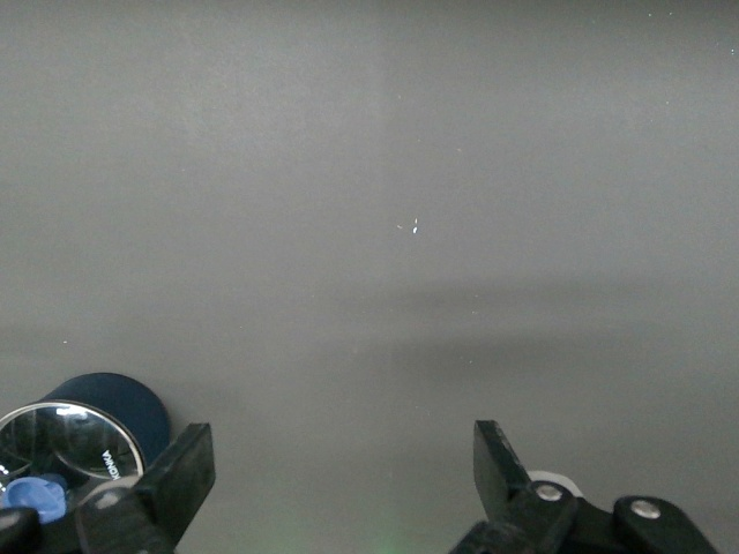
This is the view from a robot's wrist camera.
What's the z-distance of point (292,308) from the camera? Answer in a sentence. Point (292,308) appears at a camera distance of 54.7 centimeters.
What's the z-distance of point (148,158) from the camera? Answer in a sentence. Point (148,158) appears at a camera distance of 50.1 centimeters.
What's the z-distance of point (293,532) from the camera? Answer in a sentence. Point (293,532) appears at a camera distance of 62.2 centimeters.
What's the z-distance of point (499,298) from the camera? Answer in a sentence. Point (499,298) appears at a camera distance of 55.4 centimeters.
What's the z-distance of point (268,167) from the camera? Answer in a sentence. Point (268,167) appears at a camera distance of 50.8 centimeters.
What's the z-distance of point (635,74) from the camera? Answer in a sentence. Point (635,74) appears at a camera distance of 49.9 centimeters.
